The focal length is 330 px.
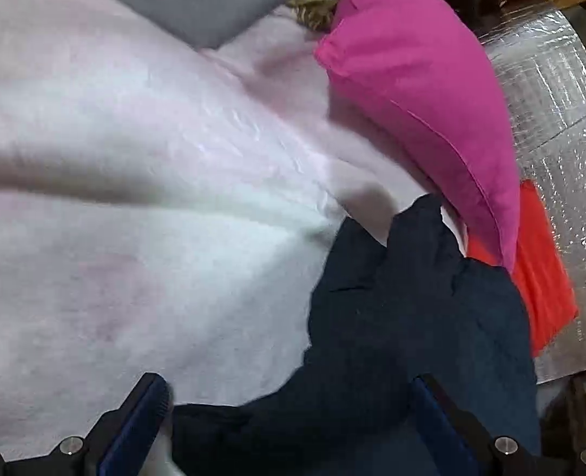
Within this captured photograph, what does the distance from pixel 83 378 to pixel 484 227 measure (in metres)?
0.42

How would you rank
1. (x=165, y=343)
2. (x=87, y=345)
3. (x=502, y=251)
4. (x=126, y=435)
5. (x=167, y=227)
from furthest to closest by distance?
(x=502, y=251) → (x=167, y=227) → (x=165, y=343) → (x=87, y=345) → (x=126, y=435)

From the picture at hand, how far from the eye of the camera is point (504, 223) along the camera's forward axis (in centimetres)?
34.4

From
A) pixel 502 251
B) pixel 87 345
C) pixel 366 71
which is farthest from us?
pixel 502 251

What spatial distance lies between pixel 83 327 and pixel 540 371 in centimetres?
111.2

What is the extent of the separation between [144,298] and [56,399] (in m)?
0.05

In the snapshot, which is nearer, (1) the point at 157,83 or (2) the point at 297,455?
(2) the point at 297,455

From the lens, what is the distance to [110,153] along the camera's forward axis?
0.450 ft

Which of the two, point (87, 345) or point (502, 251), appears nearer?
point (87, 345)

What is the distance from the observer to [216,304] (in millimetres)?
148

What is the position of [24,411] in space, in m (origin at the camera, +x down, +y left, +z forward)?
(0.050, 0.085, 0.067)

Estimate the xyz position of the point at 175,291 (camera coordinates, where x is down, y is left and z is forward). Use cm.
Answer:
(2.2, 5.0, 13.4)

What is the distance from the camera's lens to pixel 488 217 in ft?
1.12

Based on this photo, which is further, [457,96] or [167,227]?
[457,96]

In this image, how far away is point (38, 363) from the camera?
7.9 centimetres

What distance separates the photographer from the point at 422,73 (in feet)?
0.76

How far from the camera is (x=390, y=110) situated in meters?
0.26

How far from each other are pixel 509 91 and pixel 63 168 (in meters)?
0.88

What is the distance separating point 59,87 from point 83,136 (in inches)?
1.69

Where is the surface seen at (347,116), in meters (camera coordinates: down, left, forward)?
(-0.138, -0.060, 0.350)

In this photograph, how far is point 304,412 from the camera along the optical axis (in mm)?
114

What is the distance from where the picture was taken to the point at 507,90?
633mm

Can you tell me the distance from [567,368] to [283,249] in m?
1.04
